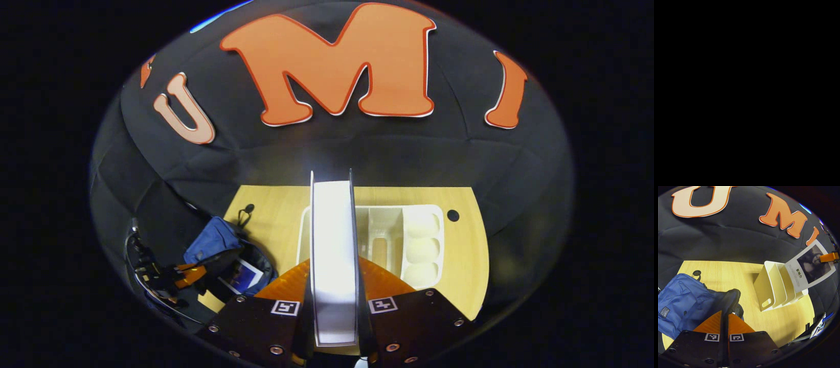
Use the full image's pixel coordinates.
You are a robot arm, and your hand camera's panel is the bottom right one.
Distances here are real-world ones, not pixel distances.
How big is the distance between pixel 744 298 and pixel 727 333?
15.08 inches

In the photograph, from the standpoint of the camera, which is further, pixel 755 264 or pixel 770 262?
pixel 755 264

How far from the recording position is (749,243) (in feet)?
1.57

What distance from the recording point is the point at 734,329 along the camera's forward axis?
79mm

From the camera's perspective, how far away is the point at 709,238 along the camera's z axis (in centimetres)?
36.8

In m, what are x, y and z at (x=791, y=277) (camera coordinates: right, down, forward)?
(0.245, -0.001, 0.412)

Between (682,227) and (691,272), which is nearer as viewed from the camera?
(682,227)

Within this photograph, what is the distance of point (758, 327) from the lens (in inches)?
13.60

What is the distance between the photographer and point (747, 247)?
19.96 inches

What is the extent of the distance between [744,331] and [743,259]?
59.1 centimetres

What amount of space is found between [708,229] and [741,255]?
31.6 cm

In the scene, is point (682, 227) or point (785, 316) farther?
point (785, 316)

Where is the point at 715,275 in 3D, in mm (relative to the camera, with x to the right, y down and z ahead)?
(-214, -9, 491)

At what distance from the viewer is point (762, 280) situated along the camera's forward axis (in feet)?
1.47

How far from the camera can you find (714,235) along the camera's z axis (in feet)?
1.20

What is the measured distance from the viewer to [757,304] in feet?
1.45

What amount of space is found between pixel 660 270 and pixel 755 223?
0.76m
